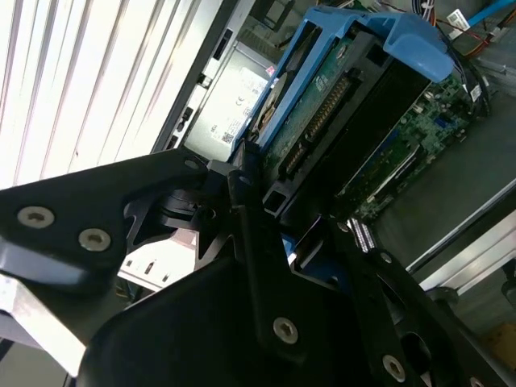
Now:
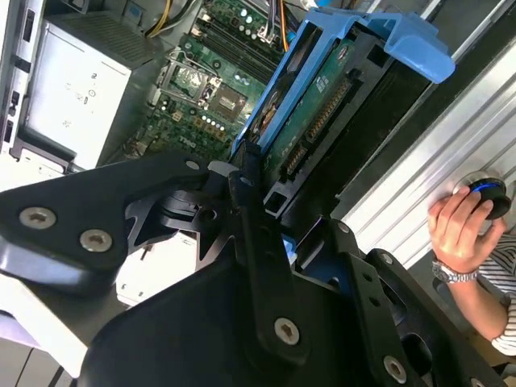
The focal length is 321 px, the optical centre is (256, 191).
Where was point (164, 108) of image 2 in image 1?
hidden
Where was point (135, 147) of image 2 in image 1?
hidden
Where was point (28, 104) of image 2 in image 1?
[194, 119]
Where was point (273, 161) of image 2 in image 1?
moved
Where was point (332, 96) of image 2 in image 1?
moved
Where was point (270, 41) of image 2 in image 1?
hidden
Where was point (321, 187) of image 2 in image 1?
moved
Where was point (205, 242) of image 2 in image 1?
on the gripper
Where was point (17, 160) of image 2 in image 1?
hidden
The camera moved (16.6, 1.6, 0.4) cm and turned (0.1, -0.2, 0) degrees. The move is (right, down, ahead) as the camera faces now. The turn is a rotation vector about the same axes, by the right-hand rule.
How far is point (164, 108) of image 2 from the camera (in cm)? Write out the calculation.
Match in image 1: hidden, so can't triangulate
Estimated depth ≈ 44.5 cm
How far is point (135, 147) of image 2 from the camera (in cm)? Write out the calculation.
Match in image 1: hidden, so can't triangulate
Estimated depth ≈ 44.2 cm
